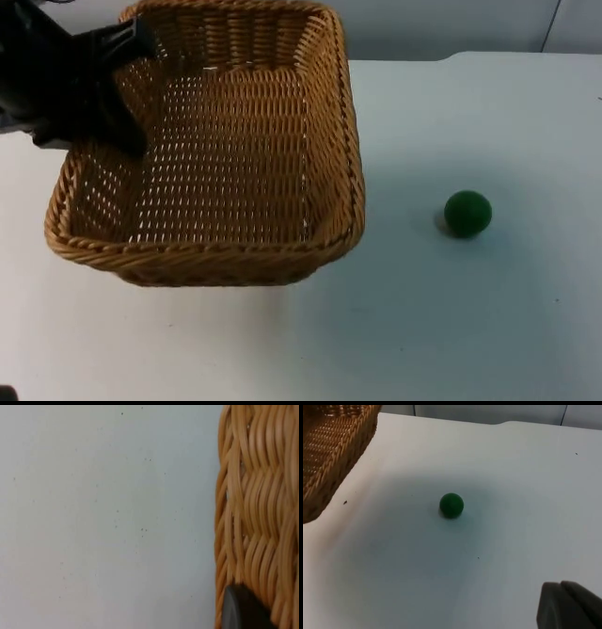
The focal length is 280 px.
Input: Say the depth of the ball at (451,505).
a. 236 millimetres b. 486 millimetres c. 2061 millimetres d. 1001 millimetres
Output: b. 486 millimetres
Input: How far from the camera would you say the surface at (507,514) is?
a. 928 millimetres b. 517 millimetres
Output: b. 517 millimetres
Input: From this vantage point, how far off is the surface at (422,580)?
a. 234 millimetres b. 430 millimetres c. 789 millimetres d. 1449 millimetres
Output: b. 430 millimetres
Input: The surface at (499,485) and the surface at (354,438): which one is nearer to the camera?
a. the surface at (354,438) b. the surface at (499,485)
Output: a. the surface at (354,438)
Input: Where along the depth axis is the surface at (366,616), counting from the camera?
a. 112 millimetres b. 395 millimetres c. 211 millimetres
Output: b. 395 millimetres
Input: Which sits in front relative to the camera, the surface at (455,430) or the surface at (590,616)?
a. the surface at (590,616) b. the surface at (455,430)
Output: a. the surface at (590,616)
Input: From the surface at (507,514), how far is the ball at (451,505)?
a. 108 millimetres b. 227 millimetres
Output: a. 108 millimetres
